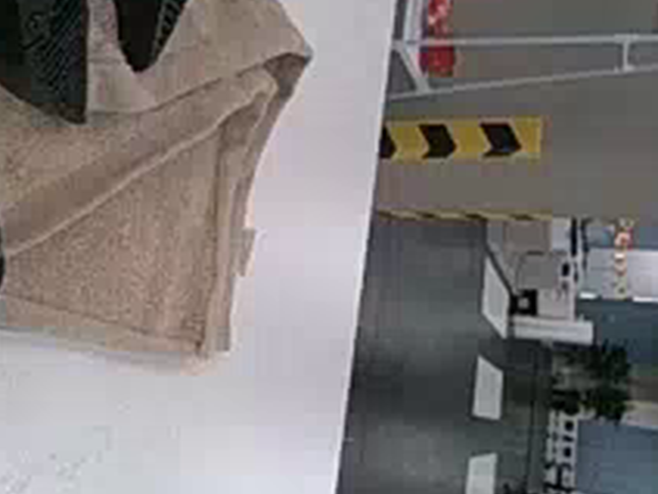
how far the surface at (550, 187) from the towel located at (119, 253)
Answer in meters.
2.34

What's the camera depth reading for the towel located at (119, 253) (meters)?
0.26

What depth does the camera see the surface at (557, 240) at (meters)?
8.32

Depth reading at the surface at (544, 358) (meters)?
12.86

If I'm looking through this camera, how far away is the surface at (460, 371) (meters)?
5.74

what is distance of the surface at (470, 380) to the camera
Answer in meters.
6.18

